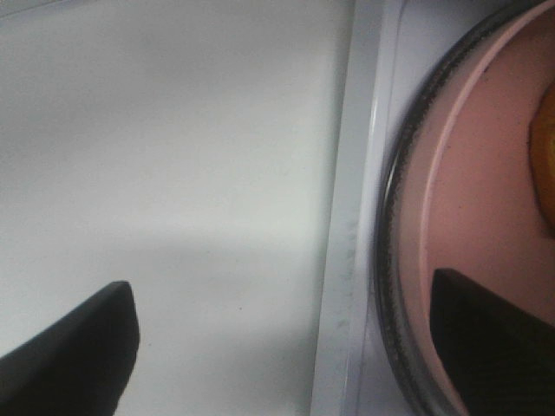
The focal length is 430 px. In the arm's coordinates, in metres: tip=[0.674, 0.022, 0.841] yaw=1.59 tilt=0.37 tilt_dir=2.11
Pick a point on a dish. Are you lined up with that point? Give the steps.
Dish: at (473, 173)
Spot straight below the gripper: (209, 222)
Offset right in the image ≈ 0.108 m
Offset up in the image ≈ 0.027 m
Image right, in the arm's axes = (cos(yaw), sin(yaw)) = (cos(1.59), sin(1.59)) = (-0.019, 1.000)
Image up, in the arm's axes = (-sin(yaw), cos(yaw)) = (-1.000, -0.019)
Move = offset right × image right + offset up × image up = 0.108 × (-0.019, 1.000) + 0.027 × (-1.000, -0.019) = (-0.029, 0.107) m
Goal = tip + move = (0.674, 0.022) + (-0.029, 0.107) = (0.645, 0.129) m
Length of the move = √((-0.029)² + 0.107²) = 0.111 m
Lined up (within 0.02 m)? 0.111 ≥ 0.02, so no
